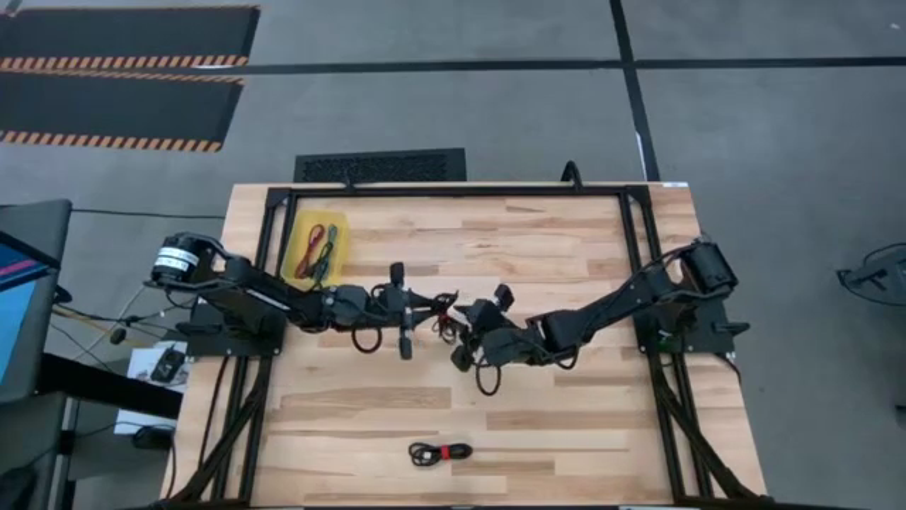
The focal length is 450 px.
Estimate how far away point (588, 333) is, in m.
0.744
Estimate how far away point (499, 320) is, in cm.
82.4
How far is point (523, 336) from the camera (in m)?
0.724
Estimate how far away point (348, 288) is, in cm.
78.3
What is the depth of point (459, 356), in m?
0.820
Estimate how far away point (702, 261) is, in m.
0.672
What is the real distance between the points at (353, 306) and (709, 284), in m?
0.561
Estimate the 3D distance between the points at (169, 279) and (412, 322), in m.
0.403
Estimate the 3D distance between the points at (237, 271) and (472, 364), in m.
0.439
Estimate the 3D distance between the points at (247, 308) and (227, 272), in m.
0.213
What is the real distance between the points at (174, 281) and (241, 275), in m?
0.090
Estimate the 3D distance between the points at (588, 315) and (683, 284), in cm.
17.9
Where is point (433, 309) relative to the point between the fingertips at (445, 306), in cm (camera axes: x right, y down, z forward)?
-2.2, 0.4, -1.5
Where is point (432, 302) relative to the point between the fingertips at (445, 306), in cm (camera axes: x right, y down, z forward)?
-2.5, -1.0, -1.0
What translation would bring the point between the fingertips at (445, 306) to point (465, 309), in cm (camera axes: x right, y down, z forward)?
4.0, 0.7, 1.0
